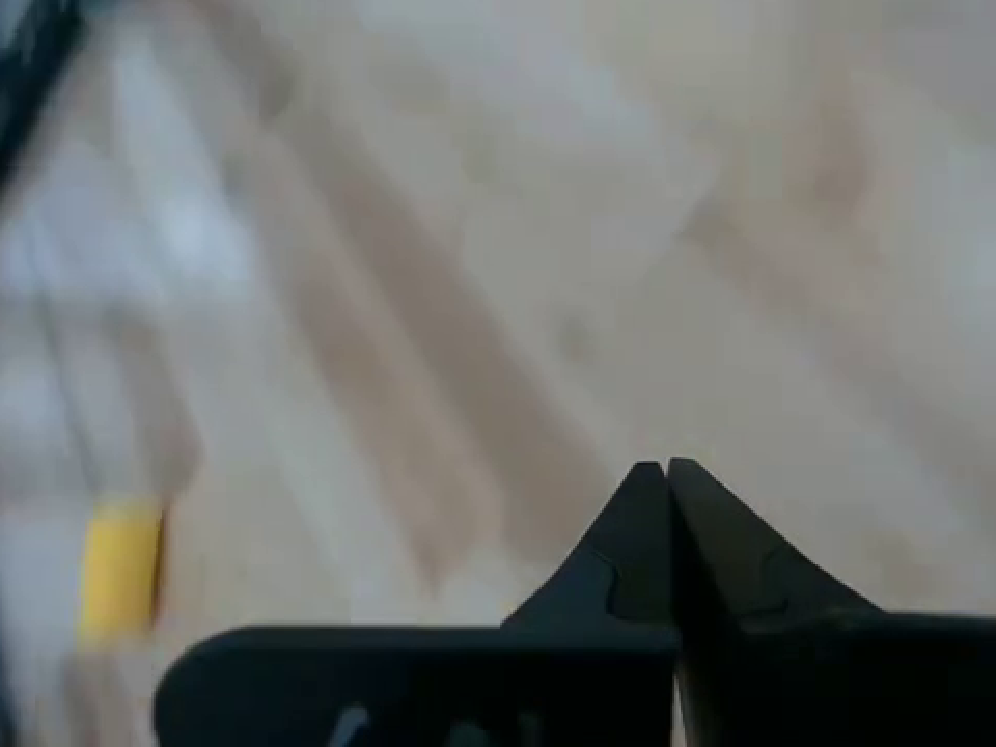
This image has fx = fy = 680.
1. How far should the end effector advance along its axis to be level with the yellow bar block, in mm?
179 mm
2. Right or left: which way to slide the gripper toward the yellow bar block?
Left
